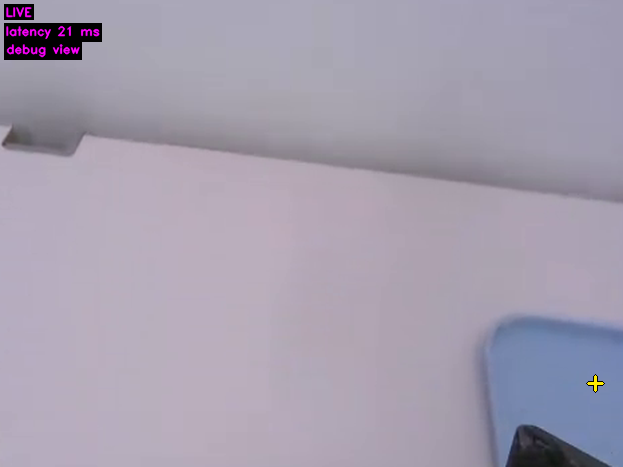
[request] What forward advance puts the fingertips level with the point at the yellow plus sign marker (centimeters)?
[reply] 19.3 centimeters
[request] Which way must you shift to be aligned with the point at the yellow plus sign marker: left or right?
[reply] right
